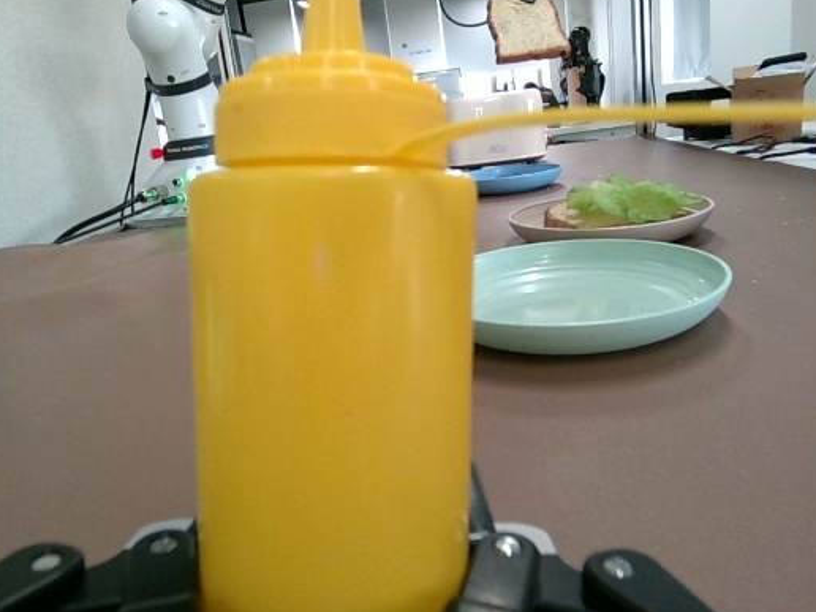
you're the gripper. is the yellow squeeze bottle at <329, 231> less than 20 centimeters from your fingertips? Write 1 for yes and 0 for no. 1
